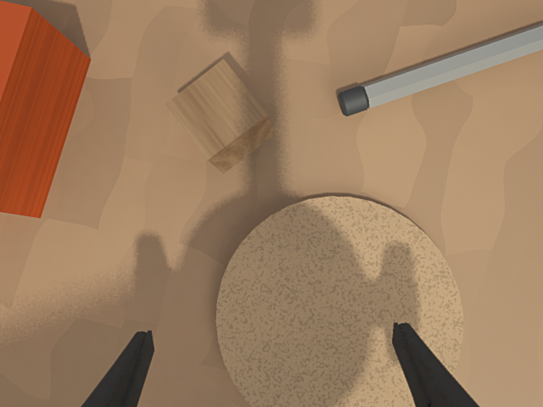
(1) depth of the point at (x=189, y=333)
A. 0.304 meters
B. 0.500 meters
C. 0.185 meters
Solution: C
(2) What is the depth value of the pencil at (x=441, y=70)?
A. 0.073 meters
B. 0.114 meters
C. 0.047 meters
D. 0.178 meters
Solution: D
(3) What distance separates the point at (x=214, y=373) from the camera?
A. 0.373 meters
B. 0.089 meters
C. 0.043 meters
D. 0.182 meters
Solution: D
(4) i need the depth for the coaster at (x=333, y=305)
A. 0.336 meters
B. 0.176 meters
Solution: B
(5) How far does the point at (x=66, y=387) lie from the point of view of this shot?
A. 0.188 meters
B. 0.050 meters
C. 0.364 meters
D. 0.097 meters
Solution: A
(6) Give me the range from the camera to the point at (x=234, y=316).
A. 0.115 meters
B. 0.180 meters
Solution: B
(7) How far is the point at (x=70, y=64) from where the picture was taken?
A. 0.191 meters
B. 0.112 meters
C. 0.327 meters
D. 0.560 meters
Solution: A
